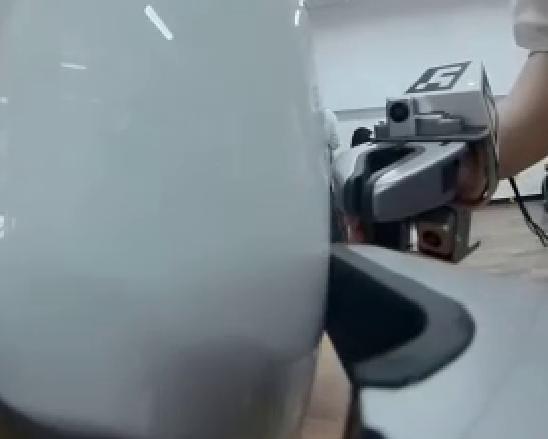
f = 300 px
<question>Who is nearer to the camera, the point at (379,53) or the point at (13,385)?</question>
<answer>the point at (13,385)</answer>
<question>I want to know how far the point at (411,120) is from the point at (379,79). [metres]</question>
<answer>4.95 m</answer>
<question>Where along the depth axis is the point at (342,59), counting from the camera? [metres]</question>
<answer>4.51 m</answer>
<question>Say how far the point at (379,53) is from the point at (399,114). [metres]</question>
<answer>5.02 m</answer>
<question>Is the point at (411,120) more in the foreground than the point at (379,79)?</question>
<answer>yes</answer>
